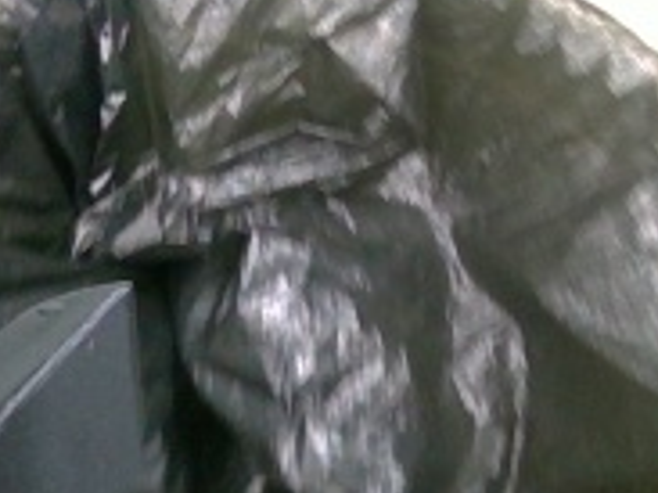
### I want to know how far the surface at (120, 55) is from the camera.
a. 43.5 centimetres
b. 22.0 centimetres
b. 22.0 centimetres

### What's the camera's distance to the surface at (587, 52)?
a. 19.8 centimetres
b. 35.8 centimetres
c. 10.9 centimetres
a. 19.8 centimetres

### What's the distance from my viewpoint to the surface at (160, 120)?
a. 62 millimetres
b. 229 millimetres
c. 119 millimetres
b. 229 millimetres

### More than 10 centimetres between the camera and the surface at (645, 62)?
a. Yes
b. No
a. Yes

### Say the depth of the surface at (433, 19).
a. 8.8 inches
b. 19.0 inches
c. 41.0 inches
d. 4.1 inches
a. 8.8 inches

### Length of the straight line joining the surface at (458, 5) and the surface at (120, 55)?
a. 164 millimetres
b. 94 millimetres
b. 94 millimetres

